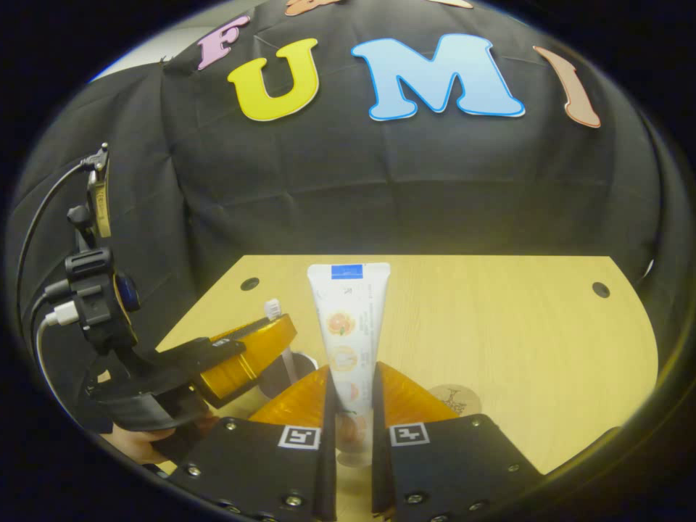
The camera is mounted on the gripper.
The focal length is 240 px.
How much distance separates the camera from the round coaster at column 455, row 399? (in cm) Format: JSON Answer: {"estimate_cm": 22.3}
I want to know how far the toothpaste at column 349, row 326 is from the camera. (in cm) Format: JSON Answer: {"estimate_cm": 10.3}
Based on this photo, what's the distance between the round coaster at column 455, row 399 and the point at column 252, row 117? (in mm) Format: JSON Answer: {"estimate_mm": 847}
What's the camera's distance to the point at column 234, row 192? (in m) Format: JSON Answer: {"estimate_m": 0.671}
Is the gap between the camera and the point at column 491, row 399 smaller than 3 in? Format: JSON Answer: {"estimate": false}
